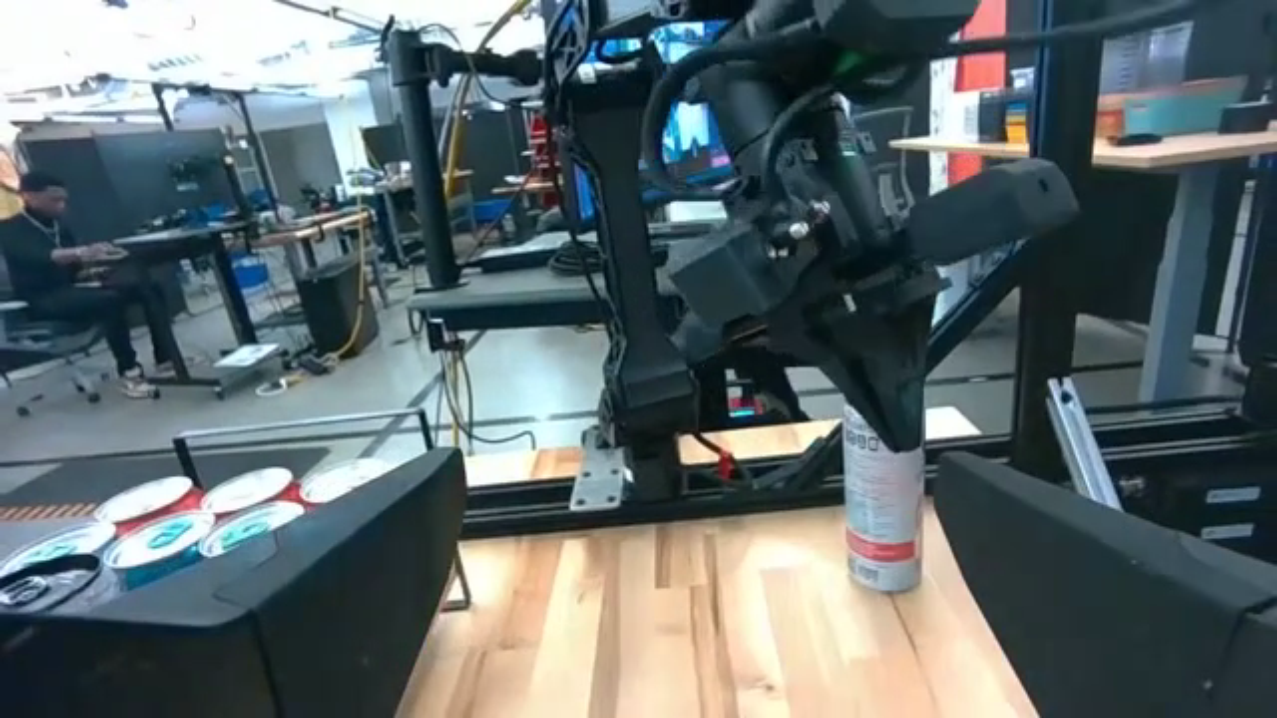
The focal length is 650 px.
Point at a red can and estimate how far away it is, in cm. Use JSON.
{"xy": [170, 495], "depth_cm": 42.2}
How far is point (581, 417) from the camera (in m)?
2.943
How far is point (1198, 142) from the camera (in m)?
1.792
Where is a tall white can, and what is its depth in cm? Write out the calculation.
Location: (880, 471)
Edges: (847, 498), (922, 498)
Size in pixels = 922 - 847 = 75 px
Physical size ≈ 5.4 cm
Depth = focal length × physical size / size in pixels = 650 × 5.4 / 75 = 46.8 cm
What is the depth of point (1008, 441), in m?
0.645
